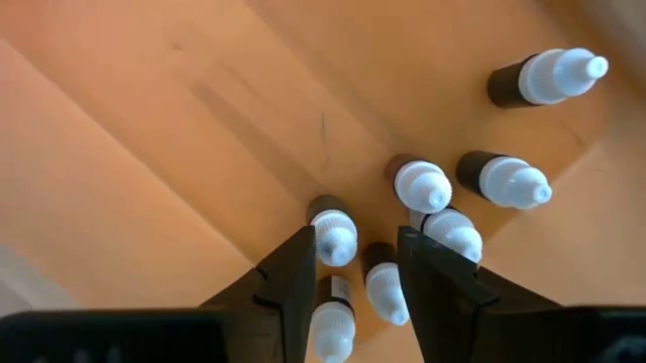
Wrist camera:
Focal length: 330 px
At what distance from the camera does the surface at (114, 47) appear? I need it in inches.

The camera is 5.5 in from the surface at (114, 47).

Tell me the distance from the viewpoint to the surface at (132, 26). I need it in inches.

About 5.5 in.

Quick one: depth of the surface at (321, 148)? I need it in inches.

It's roughly 5.8 in from the lens.

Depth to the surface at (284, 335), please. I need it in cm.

I'd say 6.2 cm.

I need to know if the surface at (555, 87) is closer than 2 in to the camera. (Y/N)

N.

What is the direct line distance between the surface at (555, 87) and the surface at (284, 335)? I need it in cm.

approx 11.0 cm

